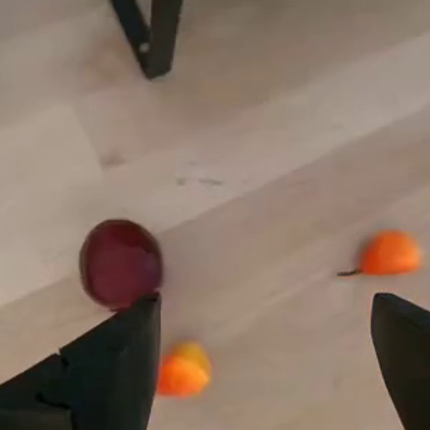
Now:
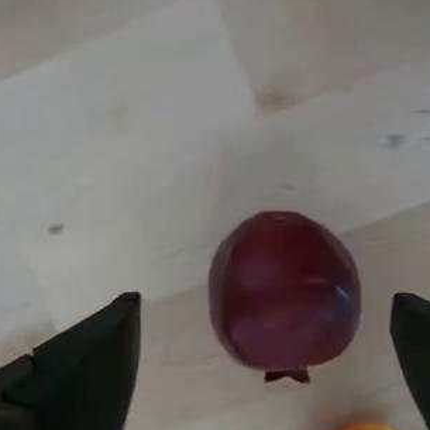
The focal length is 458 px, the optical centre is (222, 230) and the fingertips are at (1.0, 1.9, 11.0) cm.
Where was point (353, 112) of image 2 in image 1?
[157, 167]
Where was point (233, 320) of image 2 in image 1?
[93, 278]
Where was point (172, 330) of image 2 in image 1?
[59, 305]
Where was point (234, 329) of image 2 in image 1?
[94, 283]
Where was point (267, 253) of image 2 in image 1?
[105, 236]
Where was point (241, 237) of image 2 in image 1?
[94, 233]
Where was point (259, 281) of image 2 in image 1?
[101, 250]
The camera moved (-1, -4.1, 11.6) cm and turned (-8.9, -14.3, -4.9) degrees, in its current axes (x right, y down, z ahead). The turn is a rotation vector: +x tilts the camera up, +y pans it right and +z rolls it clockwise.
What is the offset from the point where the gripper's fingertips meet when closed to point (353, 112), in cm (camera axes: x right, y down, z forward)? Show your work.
In image 1: (157, 167)
Lens distortion: small
Corrected for the turn = (157, 167) rotated by (8.9, 14.3, 4.9) degrees = (281, 92)
Parallax in x = 281 - 353 = -72 px
Pixels from centre = 281 - 222 = 59 px
Depth = (focal length × move right - pixels from centre × move ahead) / parallax = (458 × (-1) - 59 × 11.6) / (-72) = (-458 - 684.4) / (-72) = -1142.4 / (-72) = 15.9 cm
Right of the camera = (x - centre x) × depth / focal length = (353 - 222) × 15.9 / 458 = 4.5 cm
Down from the camera = (y - centre y) × depth / focal length = (112 - 230) × 15.9 / 458 = -4.1 cm
From the fingertips = (right, down, depth) - fingertips = (4.5, -4.1, 15.9) - (1.0, 1.9, 11.0) = (3.5, -6.0, 4.9) cm
Would the fingertips close on that exact spot? no
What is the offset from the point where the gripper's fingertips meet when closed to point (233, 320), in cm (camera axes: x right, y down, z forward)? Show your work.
In image 1: (93, 278)
Lens distortion: small
Corrected for the turn = (93, 278) rotated by (8.9, 14.3, 4.9) degrees = (210, 200)
Parallax in y = 200 - 320 = -120 px
Pixels from centre = 200 - 230 = -30 px
Depth = (focal length × move down - pixels from centre × move ahead) / parallax = (458 × (-4.1) - (-30) × 11.6) / (-120) = (-1877.8 - (-348)) / (-120) = -1529.8 / (-120) = 12.7 cm
Right of the camera = (x - centre x) × depth / focal length = (233 - 222) × 12.7 / 458 = 0.3 cm
Down from the camera = (y - centre y) × depth / focal length = (320 - 230) × 12.7 / 458 = 2.5 cm
From the fingertips = (right, down, depth) - fingertips = (0.3, 2.5, 12.7) - (1.0, 1.9, 11.0) = (-0.7, 0.6, 1.7) cm
Would the fingertips close on that exact spot? no
